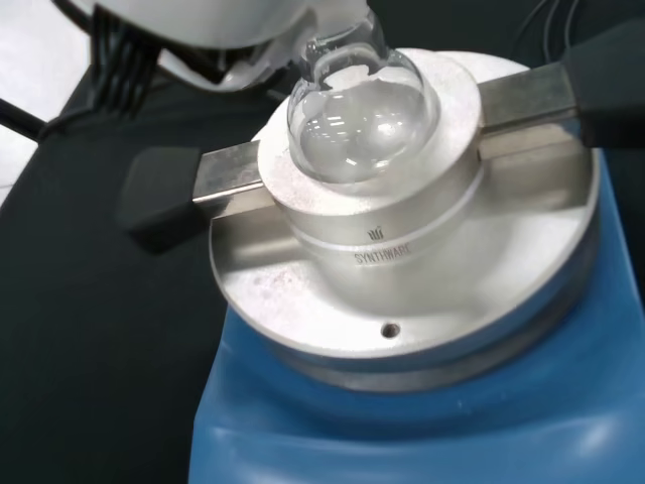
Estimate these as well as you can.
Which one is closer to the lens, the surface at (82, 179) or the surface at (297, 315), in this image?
The surface at (297, 315).
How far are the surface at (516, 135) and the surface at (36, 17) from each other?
650 mm.
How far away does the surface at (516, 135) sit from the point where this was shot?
195 mm.
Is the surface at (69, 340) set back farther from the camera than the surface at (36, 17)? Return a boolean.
False
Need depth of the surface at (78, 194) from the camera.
456 mm.
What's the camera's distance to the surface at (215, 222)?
245 mm.
